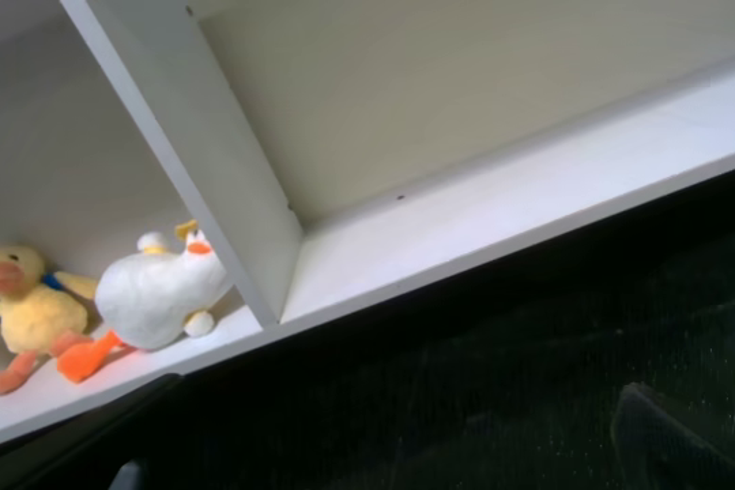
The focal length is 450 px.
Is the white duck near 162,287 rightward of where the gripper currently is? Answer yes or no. no
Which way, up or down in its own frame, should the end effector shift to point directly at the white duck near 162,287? down
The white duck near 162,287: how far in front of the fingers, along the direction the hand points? 8.2 inches
